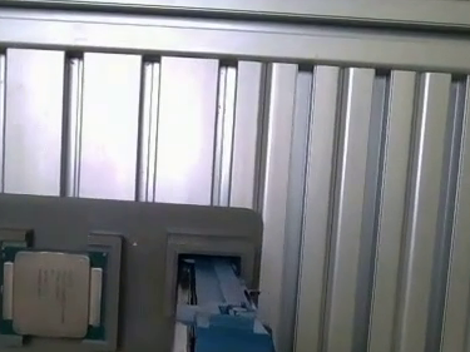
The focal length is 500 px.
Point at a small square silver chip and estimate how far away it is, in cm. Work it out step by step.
Location: (50, 279)
Edge pixels: (51, 252), (51, 336)
Span in pixels = 336 - 252 = 84 px
Actual span ~ 4.1 cm
Distance from the camera = focal length * actual span / span in pixels = 500 * 4.1 / 84 = 24.4 cm
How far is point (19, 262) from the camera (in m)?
0.236
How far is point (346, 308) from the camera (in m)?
0.262
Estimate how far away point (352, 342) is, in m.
0.264
